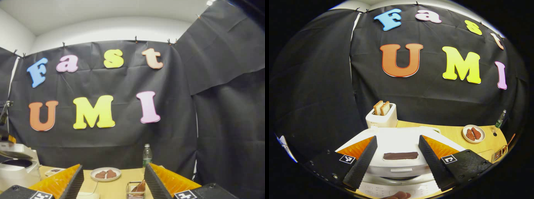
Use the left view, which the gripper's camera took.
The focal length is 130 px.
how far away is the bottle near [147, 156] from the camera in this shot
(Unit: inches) approximately 28.0 in
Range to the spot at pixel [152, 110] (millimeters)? approximately 1050 mm
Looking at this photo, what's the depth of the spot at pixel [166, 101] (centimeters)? approximately 111.3 cm
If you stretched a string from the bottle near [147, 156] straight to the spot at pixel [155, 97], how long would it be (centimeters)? approximately 57.4 cm
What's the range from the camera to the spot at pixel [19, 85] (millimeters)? approximately 893 mm
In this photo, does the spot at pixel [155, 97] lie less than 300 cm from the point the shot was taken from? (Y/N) Y
